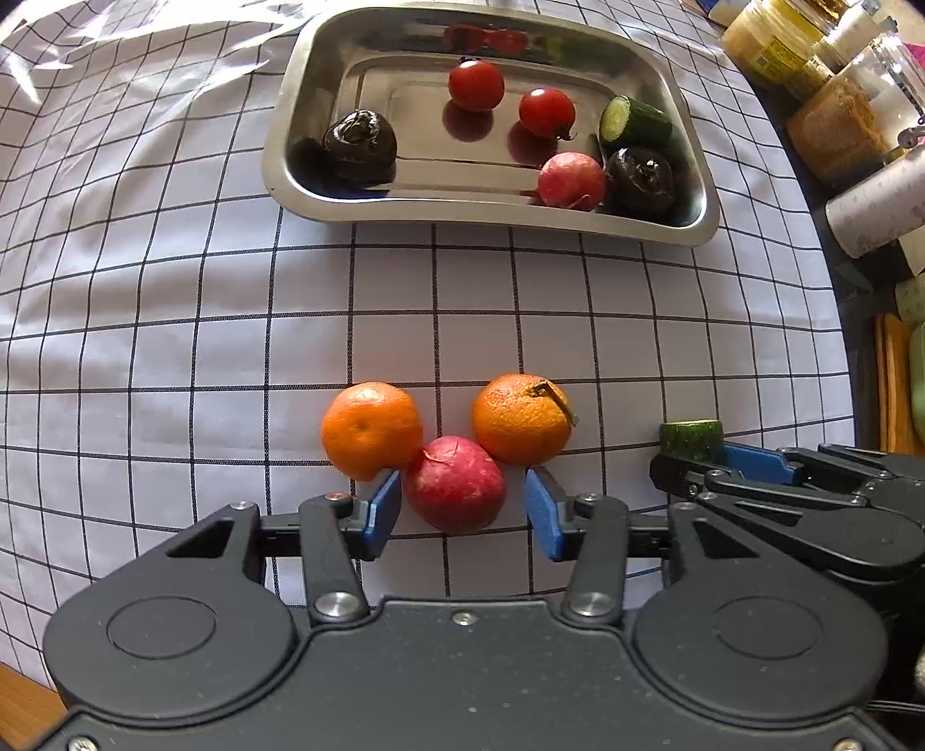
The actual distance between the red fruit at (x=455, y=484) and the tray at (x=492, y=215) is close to 11.8 cm.
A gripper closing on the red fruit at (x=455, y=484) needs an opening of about 4.0 cm.
